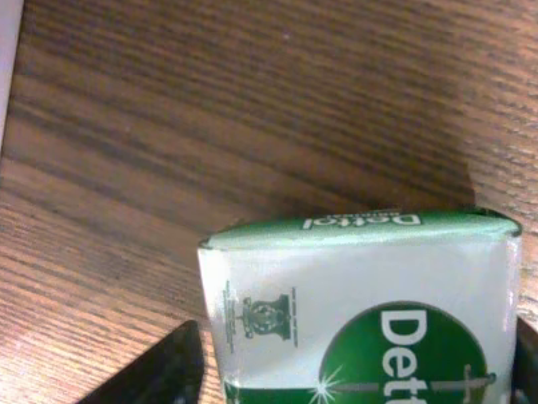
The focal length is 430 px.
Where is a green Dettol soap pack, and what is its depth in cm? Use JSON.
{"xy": [363, 300], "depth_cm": 6.9}
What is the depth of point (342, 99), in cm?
9.5
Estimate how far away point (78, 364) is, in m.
0.111
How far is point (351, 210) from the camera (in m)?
0.098
